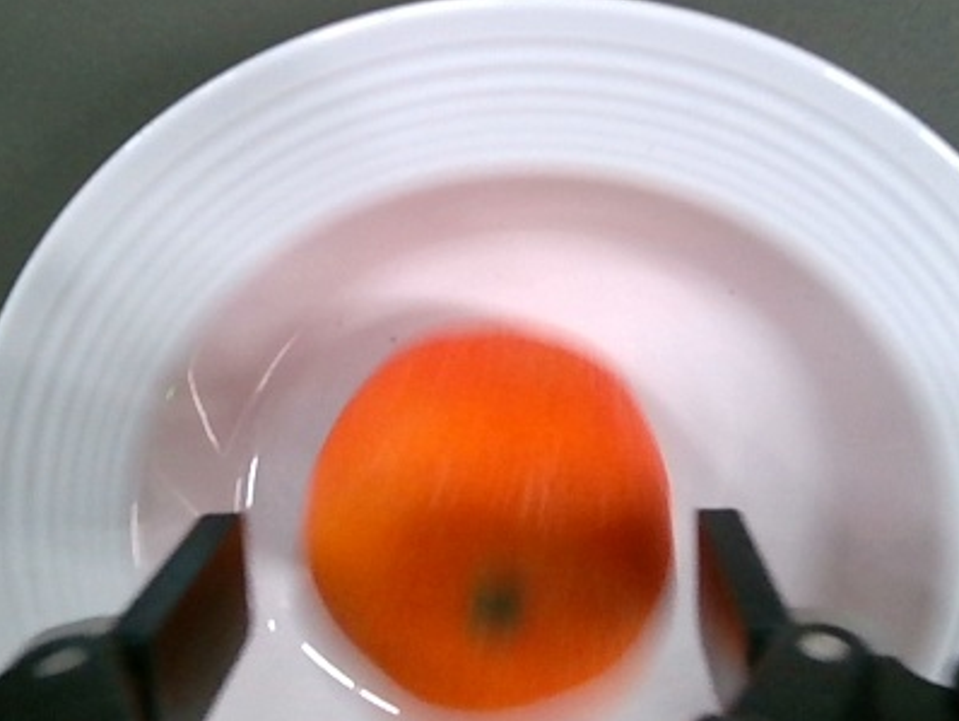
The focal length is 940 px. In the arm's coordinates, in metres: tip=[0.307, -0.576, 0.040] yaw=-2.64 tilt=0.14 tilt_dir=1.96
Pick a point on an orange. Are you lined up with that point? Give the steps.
Orange: pixel (490, 522)
Where the gripper would land: (474, 585)
Error right in the picture ≈ 0.004 m
Error up in the picture ≈ 0.020 m
Picture right, in the arm's axes = (cos(yaw), sin(yaw)) = (cos(-2.64), sin(-2.64)) = (-0.877, -0.481)
Picture up, in the arm's axes = (-sin(yaw), cos(yaw)) = (0.481, -0.877)
Move = error right × picture right + error up × picture up = 0.004 × (-0.877, -0.481) + 0.020 × (0.481, -0.877) = (0.006, -0.019) m
Goal = tip + move = (0.307, -0.576) + (0.006, -0.019) = (0.313, -0.595) m
Length of the move = √(0.006² + (-0.019)²) = 0.01992 m
Lined up (within 0.02 m)? 0.01992 < 0.02, so yes
